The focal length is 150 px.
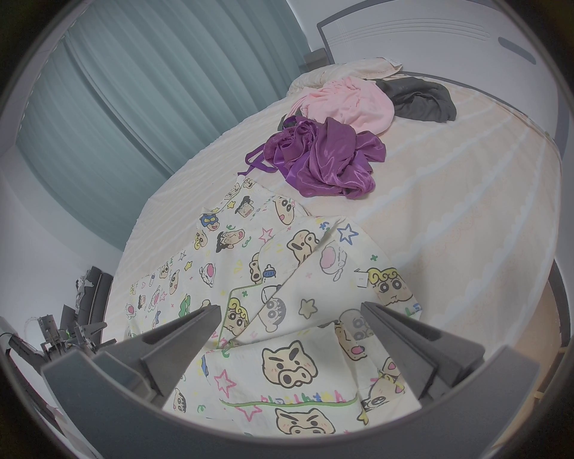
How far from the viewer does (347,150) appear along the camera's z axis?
0.674 ft

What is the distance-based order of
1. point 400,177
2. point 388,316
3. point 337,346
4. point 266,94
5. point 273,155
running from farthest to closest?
point 266,94, point 273,155, point 400,177, point 337,346, point 388,316

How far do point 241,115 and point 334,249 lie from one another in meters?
1.482

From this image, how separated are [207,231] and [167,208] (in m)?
0.479

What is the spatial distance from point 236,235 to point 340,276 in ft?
0.603

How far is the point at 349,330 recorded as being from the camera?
12.6cm

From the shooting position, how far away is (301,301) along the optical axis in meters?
0.165

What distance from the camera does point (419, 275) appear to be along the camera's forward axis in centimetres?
12.1

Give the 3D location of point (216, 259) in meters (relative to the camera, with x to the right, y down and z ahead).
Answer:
(-0.121, 0.051, 0.252)

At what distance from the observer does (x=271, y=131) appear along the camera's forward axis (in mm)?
519

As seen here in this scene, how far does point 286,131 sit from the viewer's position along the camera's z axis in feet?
0.980

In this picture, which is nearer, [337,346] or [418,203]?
[337,346]

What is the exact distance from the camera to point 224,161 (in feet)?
1.776

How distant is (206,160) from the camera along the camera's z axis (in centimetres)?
71.0

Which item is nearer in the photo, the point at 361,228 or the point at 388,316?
the point at 388,316

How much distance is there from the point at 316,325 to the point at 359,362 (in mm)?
61

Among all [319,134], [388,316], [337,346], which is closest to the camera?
[388,316]

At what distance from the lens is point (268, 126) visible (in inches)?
22.30

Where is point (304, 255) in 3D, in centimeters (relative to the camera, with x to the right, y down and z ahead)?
(2.2, 3.1, 18.7)

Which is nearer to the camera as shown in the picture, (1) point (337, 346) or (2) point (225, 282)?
(1) point (337, 346)

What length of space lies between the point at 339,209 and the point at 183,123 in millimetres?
1547

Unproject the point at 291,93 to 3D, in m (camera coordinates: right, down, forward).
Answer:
(0.031, -0.974, 0.888)

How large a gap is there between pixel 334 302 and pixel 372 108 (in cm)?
36.1
